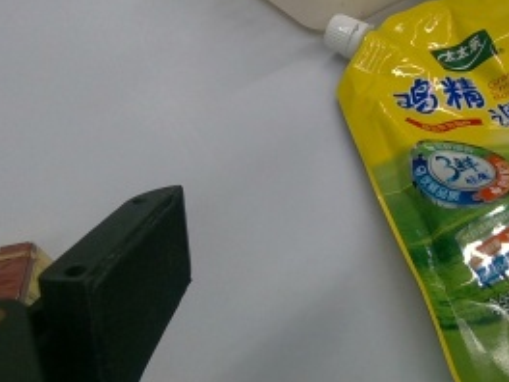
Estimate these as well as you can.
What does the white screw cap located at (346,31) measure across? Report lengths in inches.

Approximately 0.8 inches

